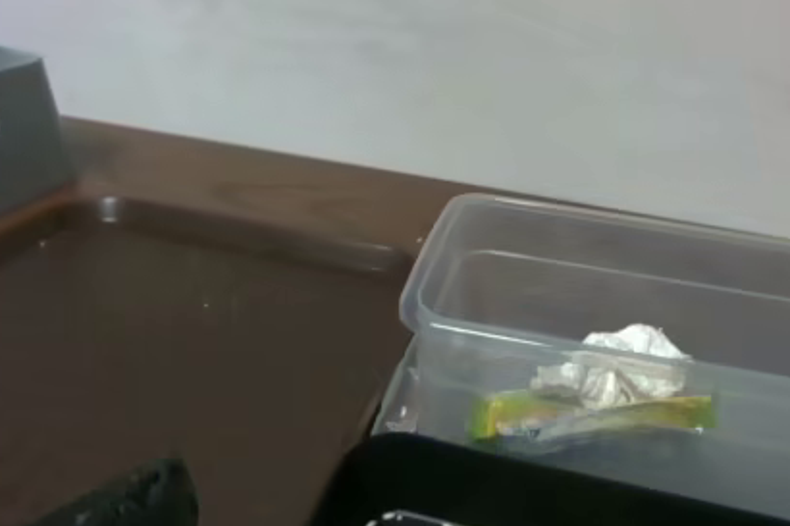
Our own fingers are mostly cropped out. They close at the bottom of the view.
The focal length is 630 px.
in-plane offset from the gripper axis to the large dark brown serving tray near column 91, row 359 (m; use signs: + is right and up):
-0.224, -0.114
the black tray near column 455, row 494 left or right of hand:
left
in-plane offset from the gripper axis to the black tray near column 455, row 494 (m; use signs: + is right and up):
-0.015, -0.123
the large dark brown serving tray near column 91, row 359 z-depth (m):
0.347
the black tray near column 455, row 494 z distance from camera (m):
0.266
